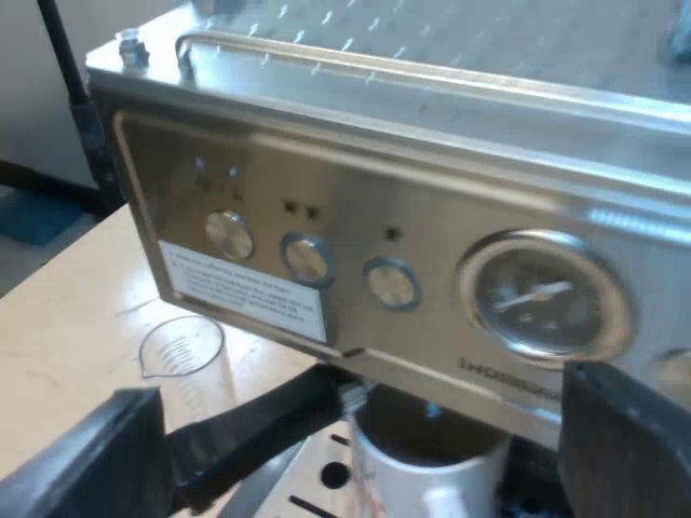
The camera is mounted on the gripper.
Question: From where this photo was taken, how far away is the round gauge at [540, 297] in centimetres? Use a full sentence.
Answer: The camera's distance to the round gauge at [540, 297] comes out to 18.0 cm.

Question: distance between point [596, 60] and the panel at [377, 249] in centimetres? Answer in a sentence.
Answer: The vector from point [596, 60] to the panel at [377, 249] has a length of 8.2 cm.

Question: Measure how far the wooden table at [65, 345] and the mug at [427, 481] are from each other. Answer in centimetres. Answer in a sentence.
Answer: The mug at [427, 481] lies at a distance from the wooden table at [65, 345] of about 39.3 cm.

